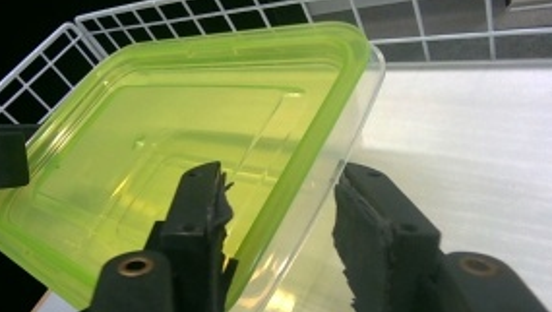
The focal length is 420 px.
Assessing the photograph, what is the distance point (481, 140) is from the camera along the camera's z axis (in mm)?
379

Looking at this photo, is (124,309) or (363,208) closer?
(124,309)

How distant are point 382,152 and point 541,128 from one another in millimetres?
129

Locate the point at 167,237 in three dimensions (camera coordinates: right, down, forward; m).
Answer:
(-0.019, 0.014, 0.072)

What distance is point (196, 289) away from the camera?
0.072m

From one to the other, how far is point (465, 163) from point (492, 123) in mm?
49

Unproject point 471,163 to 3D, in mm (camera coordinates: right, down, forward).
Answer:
(165, 7, 368)

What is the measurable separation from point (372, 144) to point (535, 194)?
5.79 inches

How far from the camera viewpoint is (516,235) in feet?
1.026

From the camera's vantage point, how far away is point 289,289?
0.353 metres

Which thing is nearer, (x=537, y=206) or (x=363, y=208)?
(x=363, y=208)

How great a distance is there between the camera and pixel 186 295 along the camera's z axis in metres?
0.072

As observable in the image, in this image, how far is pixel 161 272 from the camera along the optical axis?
0.211ft

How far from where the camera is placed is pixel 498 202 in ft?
1.098

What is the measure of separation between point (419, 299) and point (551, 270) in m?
0.270

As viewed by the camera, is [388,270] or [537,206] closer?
[388,270]

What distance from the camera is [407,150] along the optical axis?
1.335 feet
